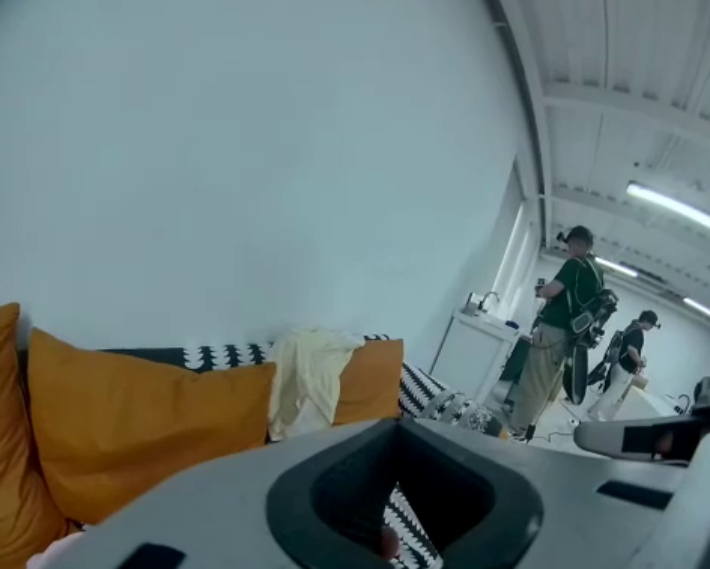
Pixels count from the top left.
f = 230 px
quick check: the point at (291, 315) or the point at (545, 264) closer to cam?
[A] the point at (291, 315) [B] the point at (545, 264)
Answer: A
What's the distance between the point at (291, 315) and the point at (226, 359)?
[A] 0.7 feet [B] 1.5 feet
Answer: A
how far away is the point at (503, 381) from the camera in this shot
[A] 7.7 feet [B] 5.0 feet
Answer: A
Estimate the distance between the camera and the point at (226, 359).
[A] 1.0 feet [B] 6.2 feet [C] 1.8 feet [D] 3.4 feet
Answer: C
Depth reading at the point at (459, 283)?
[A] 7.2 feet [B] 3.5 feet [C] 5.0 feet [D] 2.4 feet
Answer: C
